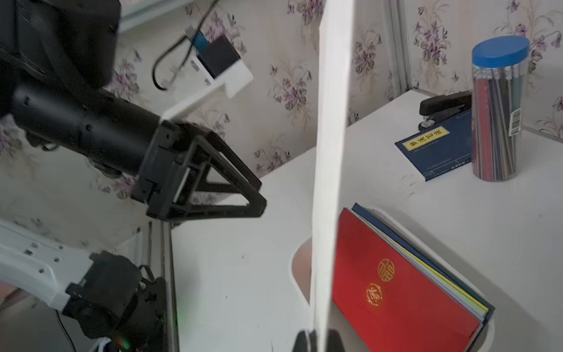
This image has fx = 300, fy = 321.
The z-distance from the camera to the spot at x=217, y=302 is 51.1 centimeters.
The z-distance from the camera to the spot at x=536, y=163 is 46.6 centimeters.
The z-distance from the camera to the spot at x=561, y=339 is 29.1 centimeters.
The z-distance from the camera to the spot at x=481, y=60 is 38.6 centimeters.
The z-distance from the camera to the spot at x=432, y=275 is 32.4 centimeters.
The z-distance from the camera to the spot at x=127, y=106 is 26.5 centimeters.
